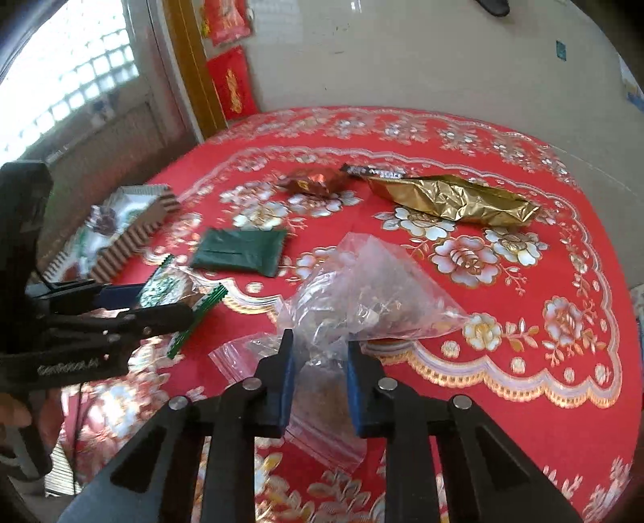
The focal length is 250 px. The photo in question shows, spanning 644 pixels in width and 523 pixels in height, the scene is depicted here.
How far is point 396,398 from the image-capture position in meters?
0.064

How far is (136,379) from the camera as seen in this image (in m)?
0.146

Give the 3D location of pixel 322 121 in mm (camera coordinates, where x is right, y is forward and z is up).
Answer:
(7, 455, 317)

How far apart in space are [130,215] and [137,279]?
0.126 m

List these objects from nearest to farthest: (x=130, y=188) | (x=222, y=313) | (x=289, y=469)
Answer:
(x=289, y=469)
(x=222, y=313)
(x=130, y=188)

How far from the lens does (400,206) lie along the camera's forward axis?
22.8 cm

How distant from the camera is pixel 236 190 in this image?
0.300 meters

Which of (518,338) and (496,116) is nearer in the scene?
(518,338)

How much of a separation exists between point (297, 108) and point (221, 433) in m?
0.736

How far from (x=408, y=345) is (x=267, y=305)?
4.00 inches

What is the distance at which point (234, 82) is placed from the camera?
23.00 inches

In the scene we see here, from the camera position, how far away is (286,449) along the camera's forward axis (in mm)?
110

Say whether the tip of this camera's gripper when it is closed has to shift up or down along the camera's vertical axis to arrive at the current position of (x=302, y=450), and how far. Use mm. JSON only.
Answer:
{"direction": "down", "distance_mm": 61}

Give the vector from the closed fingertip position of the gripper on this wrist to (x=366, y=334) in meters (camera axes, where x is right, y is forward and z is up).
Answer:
(0.019, -0.027, 0.010)

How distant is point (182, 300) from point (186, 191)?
26.9 centimetres

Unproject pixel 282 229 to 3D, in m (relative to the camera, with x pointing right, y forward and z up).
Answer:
(-0.033, 0.219, 0.038)

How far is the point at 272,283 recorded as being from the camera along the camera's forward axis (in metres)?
0.190

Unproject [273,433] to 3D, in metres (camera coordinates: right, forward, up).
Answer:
(-0.013, 0.059, -0.047)

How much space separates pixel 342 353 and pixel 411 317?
0.124 feet

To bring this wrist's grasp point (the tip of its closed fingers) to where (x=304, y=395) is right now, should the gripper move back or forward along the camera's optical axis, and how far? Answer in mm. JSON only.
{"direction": "back", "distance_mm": 23}

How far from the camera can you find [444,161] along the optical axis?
0.920 feet

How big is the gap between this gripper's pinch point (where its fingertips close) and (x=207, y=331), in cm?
9.5

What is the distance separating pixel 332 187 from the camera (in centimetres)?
24.3

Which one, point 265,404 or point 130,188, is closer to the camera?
point 265,404

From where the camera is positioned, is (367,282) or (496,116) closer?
(367,282)

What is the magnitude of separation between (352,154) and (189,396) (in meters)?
0.339

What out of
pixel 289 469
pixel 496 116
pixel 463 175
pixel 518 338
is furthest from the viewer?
pixel 496 116
